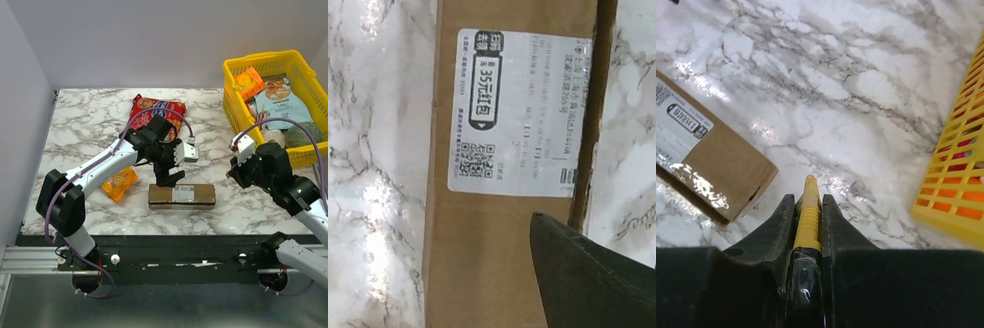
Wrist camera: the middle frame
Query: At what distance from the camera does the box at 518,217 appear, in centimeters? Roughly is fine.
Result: ~20 centimeters
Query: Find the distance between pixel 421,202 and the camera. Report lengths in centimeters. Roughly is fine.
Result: ~27 centimeters
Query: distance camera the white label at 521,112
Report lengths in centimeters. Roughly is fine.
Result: ~20 centimeters
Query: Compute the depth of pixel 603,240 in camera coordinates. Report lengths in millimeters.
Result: ~299 millimeters
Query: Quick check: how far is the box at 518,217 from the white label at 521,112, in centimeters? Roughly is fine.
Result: ~5 centimeters
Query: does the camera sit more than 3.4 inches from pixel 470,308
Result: Yep
